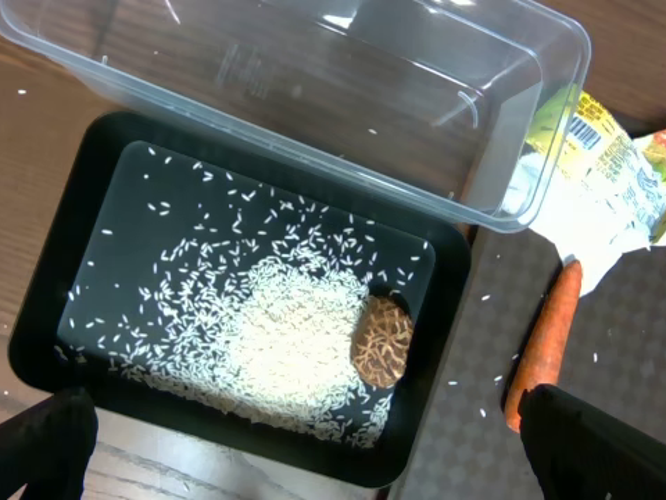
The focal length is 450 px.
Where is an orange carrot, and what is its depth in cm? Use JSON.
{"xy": [545, 347], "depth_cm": 33.2}
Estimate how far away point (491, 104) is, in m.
0.345
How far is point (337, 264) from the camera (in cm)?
33.8
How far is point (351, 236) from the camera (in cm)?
33.9
